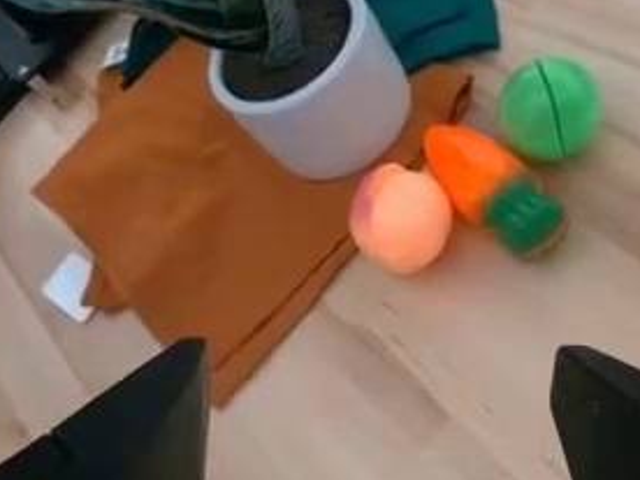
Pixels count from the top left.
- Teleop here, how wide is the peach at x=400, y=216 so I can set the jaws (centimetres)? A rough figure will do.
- 5 cm
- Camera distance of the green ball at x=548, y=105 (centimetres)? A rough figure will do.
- 35 cm
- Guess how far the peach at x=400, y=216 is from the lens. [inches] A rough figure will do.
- 14 in
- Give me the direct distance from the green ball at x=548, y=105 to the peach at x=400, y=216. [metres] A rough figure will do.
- 0.09 m
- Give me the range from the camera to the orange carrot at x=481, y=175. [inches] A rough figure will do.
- 14 in
